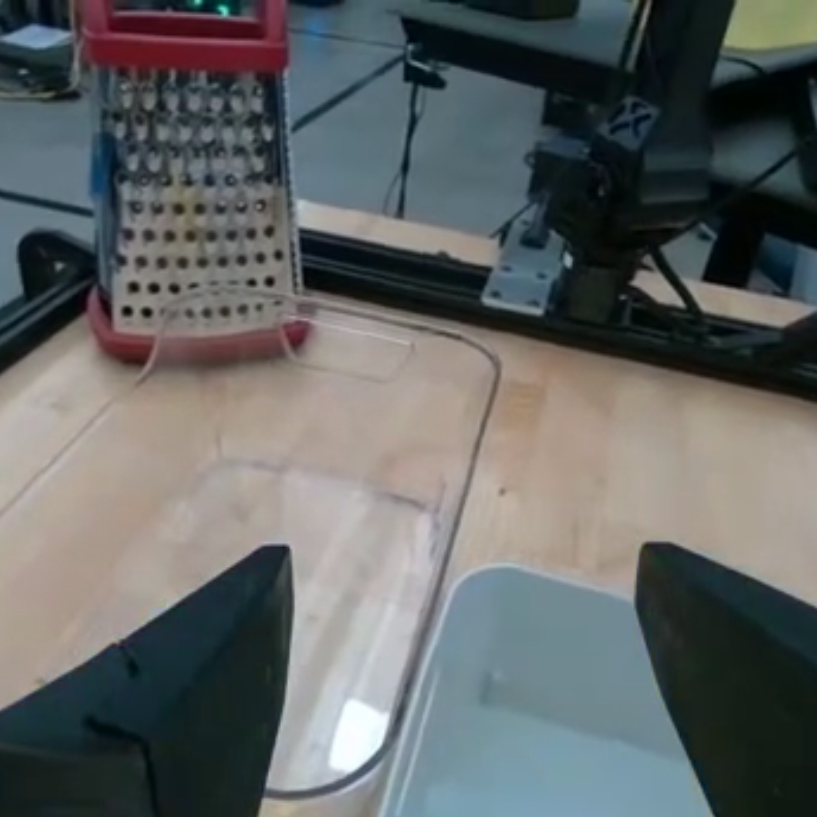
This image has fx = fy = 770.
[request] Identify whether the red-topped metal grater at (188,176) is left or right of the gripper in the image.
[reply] Left.
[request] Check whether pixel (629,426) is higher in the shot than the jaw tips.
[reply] Yes.
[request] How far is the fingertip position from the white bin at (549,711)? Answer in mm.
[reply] 250 millimeters.
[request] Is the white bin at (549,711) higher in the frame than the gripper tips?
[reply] No.
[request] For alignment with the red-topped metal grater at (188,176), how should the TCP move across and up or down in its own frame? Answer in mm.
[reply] Left: 133 millimeters, then up: 44 millimeters.
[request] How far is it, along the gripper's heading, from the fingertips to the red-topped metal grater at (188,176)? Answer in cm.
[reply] 38.8 centimeters.
